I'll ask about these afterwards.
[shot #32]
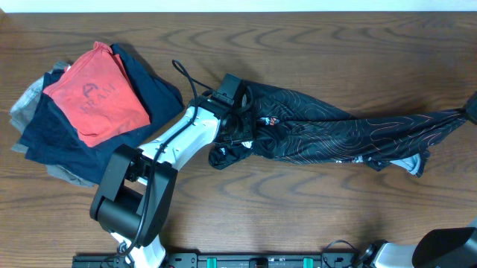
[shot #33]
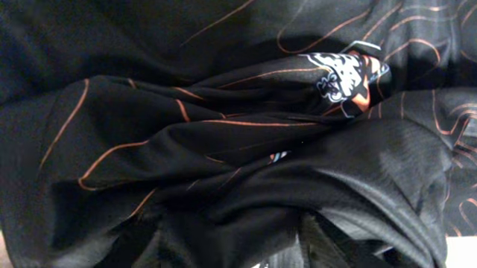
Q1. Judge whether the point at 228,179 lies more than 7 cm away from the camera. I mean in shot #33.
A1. yes

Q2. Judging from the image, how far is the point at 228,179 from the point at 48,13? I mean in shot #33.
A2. about 8.9 cm

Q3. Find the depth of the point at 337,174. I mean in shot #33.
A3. about 10.4 cm

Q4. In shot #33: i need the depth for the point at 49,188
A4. about 8.7 cm

